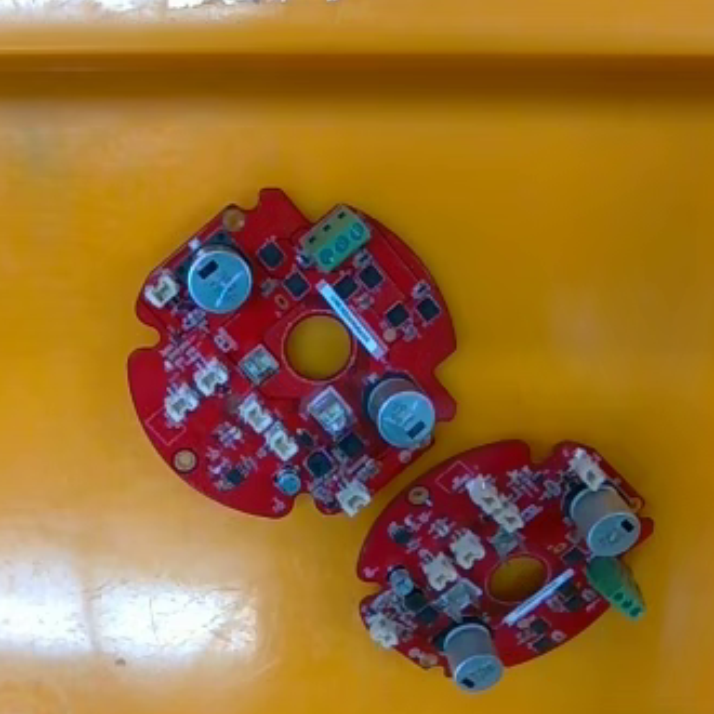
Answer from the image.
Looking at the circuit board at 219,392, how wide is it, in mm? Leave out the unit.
91
